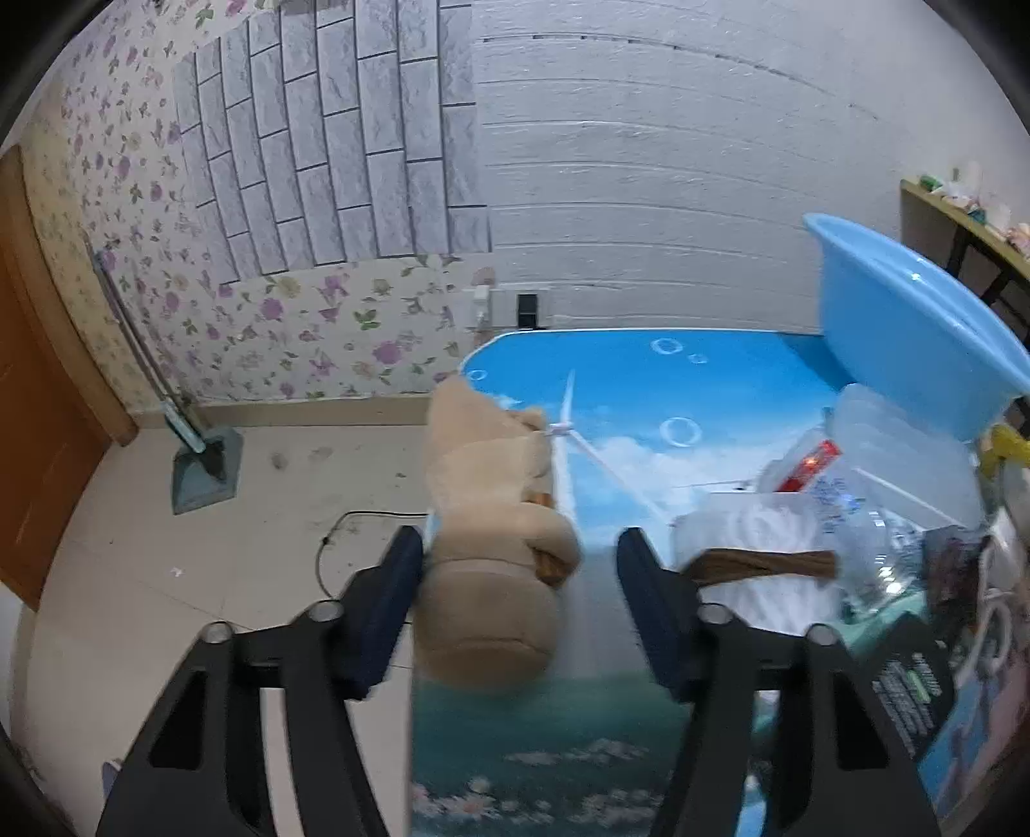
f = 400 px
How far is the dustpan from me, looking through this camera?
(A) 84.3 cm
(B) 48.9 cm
(A) 84.3 cm
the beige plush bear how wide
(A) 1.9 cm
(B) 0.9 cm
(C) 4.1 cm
(C) 4.1 cm
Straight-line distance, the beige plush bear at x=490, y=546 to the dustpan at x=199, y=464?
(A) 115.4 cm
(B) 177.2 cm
(A) 115.4 cm
